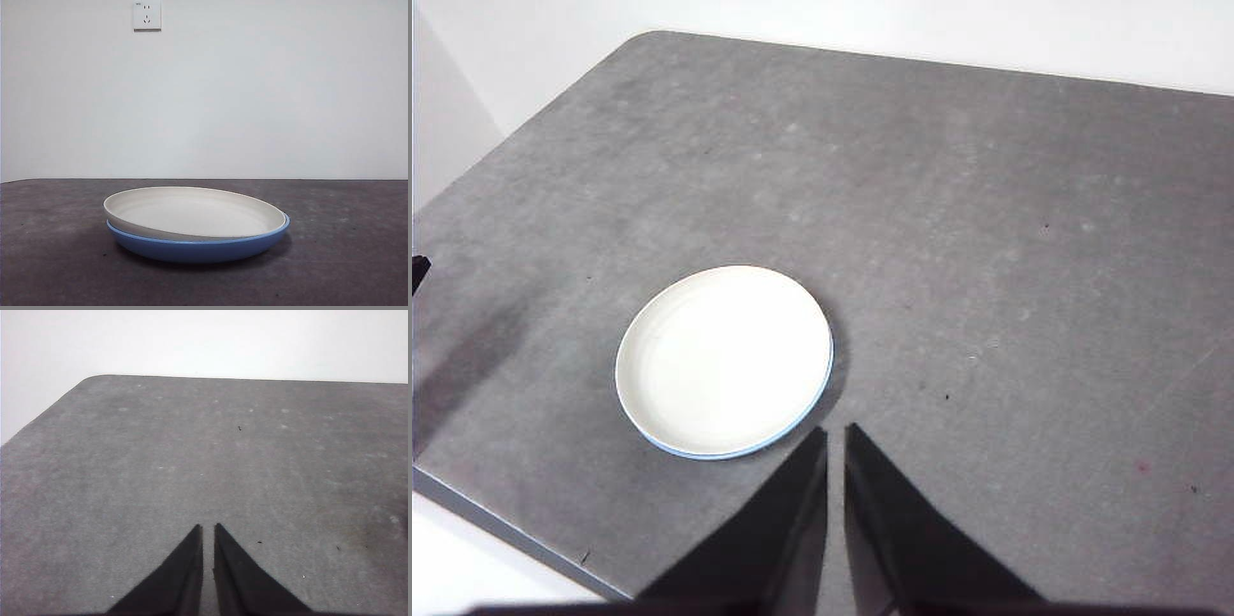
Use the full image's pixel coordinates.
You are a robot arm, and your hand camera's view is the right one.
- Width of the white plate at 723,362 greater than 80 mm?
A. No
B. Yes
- B
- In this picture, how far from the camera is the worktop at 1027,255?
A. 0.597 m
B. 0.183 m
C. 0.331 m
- A
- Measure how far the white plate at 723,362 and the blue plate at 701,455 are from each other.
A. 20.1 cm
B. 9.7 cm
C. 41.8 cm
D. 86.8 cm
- B
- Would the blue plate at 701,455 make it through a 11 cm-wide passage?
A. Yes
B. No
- B
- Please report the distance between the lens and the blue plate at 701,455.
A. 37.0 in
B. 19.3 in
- B
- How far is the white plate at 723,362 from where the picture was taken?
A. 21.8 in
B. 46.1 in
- A
